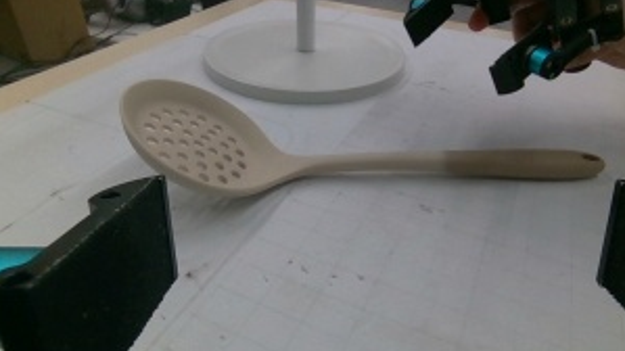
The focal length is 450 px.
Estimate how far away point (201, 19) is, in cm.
63.2
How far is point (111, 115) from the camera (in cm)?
36.7
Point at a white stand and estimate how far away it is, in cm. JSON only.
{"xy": [270, 63], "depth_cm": 44.2}
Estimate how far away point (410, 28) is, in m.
0.329
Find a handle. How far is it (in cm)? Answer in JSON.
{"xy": [517, 164], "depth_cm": 31.5}
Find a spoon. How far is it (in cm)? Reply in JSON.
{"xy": [197, 138], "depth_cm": 29.0}
